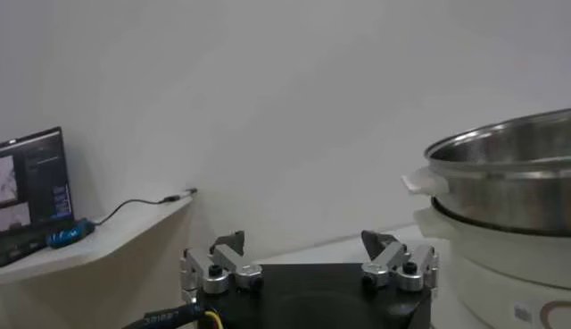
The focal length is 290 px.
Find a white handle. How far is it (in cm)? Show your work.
Position in the image: (425, 183)
Opposite edges: (403, 181), (446, 181)
Size in pixels = 446 - 403 = 43 px
True size ≈ 5.4 cm
Distance from the camera = focal length × true size / size in pixels = 290 × 5.4 / 43 = 36.4 cm
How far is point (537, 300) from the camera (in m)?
0.291
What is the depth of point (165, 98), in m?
0.736
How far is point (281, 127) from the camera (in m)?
0.712
